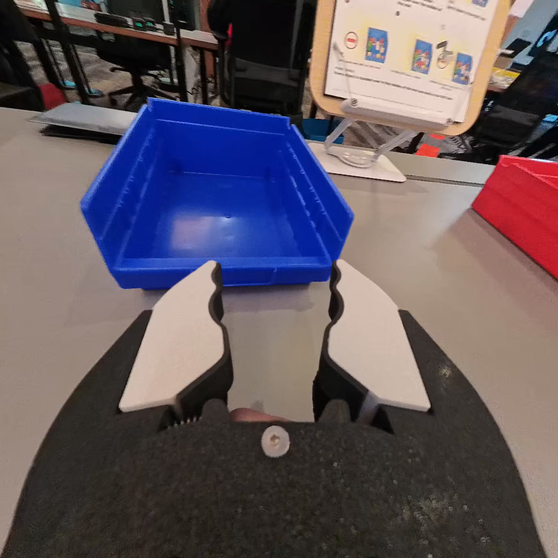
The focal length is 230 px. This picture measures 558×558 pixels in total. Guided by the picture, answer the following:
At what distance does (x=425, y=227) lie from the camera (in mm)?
428

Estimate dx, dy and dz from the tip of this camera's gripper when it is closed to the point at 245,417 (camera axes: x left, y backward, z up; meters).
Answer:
(0.024, -0.035, -0.115)

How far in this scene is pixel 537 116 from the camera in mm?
2107

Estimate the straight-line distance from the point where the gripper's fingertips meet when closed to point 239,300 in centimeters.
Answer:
12.3

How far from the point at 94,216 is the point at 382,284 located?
1.009 feet

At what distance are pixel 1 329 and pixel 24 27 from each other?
50.51 inches

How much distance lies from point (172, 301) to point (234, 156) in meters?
0.386

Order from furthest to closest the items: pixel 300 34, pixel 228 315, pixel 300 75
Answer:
pixel 300 75
pixel 300 34
pixel 228 315

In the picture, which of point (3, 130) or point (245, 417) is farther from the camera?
point (3, 130)

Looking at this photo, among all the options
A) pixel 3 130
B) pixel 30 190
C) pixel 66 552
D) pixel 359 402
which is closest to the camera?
pixel 66 552

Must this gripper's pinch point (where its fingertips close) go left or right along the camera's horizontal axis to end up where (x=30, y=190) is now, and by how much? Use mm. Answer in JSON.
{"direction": "left", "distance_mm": 337}

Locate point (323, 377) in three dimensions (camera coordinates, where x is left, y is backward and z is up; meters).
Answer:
(-0.014, -0.075, -0.032)

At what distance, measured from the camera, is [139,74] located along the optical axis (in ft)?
7.202

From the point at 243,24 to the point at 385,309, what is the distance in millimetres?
1826

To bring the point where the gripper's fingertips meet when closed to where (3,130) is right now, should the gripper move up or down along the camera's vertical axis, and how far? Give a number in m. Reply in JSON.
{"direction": "up", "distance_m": 0.253}

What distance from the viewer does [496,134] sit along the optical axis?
2.253 metres

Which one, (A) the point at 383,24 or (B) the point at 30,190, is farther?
(A) the point at 383,24

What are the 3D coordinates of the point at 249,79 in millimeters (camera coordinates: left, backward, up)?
(181, -1454, 1241)

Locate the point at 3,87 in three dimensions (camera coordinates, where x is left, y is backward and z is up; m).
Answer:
(0.854, -0.724, 0.592)

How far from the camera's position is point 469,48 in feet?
1.361

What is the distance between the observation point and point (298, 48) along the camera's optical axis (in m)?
1.360

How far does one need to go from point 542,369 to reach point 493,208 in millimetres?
344

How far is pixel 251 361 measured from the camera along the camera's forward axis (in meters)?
0.213

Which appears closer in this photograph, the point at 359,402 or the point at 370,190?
the point at 359,402

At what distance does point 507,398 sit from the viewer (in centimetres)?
22.9

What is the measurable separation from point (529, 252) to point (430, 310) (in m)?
0.286

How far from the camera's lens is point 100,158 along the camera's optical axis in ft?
1.310
